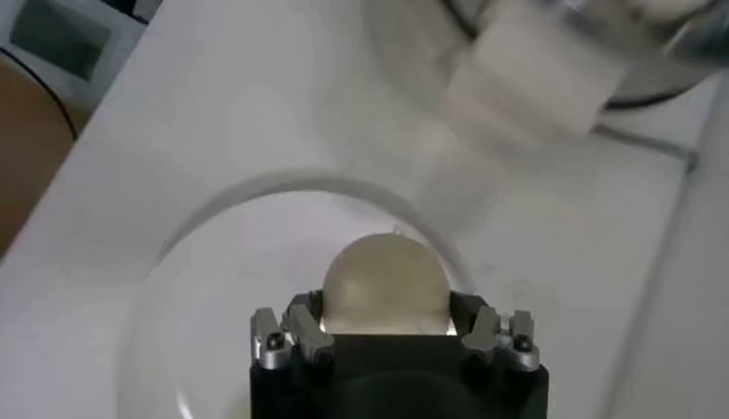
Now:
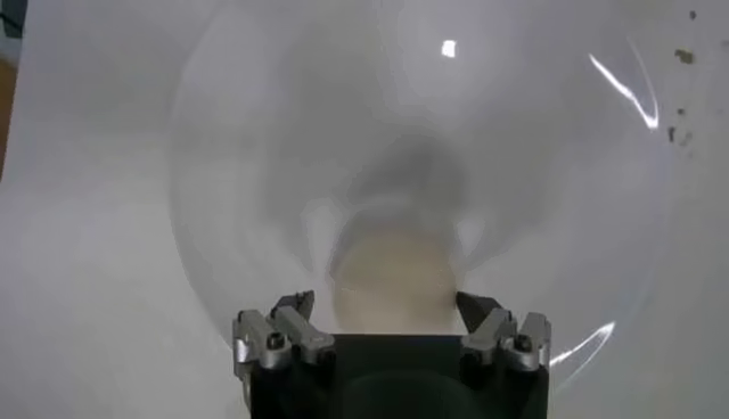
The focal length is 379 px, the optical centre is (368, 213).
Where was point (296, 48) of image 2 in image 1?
[249, 248]
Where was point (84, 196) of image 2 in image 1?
[52, 306]
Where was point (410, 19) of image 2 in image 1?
[333, 249]
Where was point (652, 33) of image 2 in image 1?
[488, 296]
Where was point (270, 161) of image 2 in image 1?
[204, 319]
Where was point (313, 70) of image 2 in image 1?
[256, 264]
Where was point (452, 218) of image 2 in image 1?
hidden
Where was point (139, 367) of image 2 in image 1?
out of view
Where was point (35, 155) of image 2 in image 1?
[25, 266]
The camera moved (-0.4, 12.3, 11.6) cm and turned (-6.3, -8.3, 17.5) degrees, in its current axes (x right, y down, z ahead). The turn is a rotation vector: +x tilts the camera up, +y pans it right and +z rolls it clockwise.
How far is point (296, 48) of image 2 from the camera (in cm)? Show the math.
Same point in image 1: (249, 248)
Lens distortion: small
Corrected for the turn = (249, 248) rotated by (6.3, 8.3, -17.5) degrees = (316, 231)
Shift in y = 231 - 48 = 183 px
Pixels from centre = 231 - 213 = 18 px
Depth = (focal length × move down - pixels from centre × move ahead) / shift = (379 × 12.3 - 18 × 11.6) / 183 = (4661.7 - 208.8) / 183 = 4452.9 / 183 = 24.3 cm
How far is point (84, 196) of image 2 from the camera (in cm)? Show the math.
Same point in image 1: (52, 306)
Lens distortion: small
Corrected for the turn = (52, 306) rotated by (6.3, 8.3, -17.5) degrees = (173, 328)
Shift in y = 328 - 196 = 132 px
Pixels from centre = 328 - 213 = 115 px
Depth = (focal length × move down - pixels from centre × move ahead) / shift = (379 × 12.3 - 115 × 11.6) / 132 = (4661.7 - 1334) / 132 = 3327.7 / 132 = 25.2 cm
